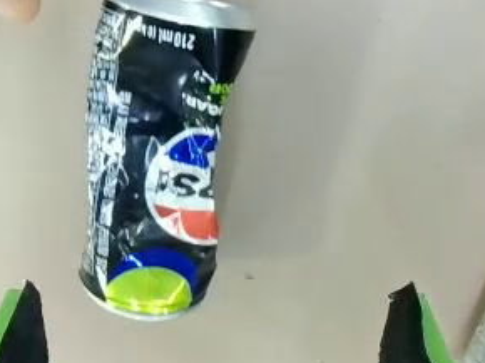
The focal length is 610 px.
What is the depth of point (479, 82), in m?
0.21
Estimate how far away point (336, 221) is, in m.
0.24
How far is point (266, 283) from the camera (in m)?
0.25
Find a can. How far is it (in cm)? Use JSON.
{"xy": [171, 49], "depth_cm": 18.2}
